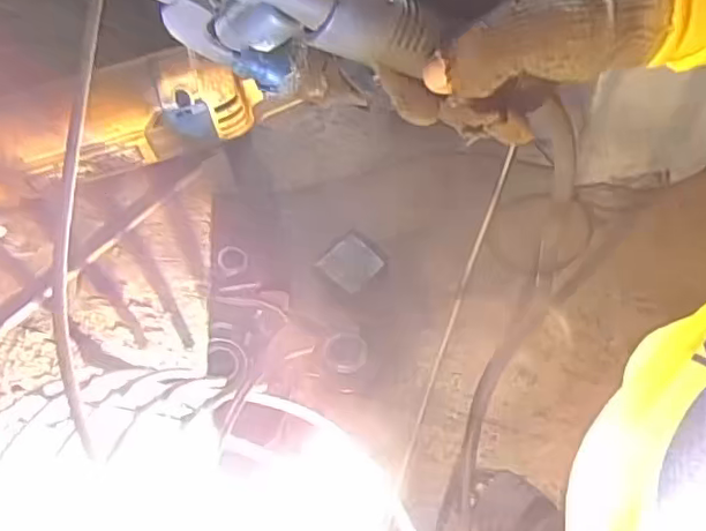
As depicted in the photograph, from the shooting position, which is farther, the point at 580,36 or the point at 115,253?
the point at 115,253

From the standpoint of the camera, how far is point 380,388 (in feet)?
4.141

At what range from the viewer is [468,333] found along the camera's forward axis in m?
1.294

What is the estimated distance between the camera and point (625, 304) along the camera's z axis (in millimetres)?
1341

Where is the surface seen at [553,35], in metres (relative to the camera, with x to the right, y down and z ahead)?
(0.087, -0.100, 0.298)

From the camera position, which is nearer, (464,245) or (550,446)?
(550,446)

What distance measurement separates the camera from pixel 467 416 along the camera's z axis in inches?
49.27

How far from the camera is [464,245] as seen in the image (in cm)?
140.0

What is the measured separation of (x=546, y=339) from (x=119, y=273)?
1017 millimetres

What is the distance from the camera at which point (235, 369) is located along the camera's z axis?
111.3 cm

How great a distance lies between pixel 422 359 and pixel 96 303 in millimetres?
937

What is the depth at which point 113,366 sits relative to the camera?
39.7 centimetres

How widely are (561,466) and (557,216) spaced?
486 millimetres

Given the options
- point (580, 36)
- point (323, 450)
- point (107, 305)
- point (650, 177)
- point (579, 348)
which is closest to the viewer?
point (580, 36)

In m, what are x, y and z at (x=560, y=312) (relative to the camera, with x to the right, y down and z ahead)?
(0.399, 0.090, 1.324)

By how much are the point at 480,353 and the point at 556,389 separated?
15.0cm

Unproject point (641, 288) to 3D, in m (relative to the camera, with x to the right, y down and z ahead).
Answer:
(0.569, 0.044, 1.353)

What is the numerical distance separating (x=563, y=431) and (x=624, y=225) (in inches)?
17.87

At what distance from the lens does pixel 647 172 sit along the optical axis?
1440 millimetres

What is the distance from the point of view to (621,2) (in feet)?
1.021

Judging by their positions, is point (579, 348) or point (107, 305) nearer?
point (107, 305)

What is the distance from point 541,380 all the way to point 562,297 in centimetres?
17.7

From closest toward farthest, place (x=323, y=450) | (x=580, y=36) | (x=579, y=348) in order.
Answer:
(x=580, y=36), (x=323, y=450), (x=579, y=348)
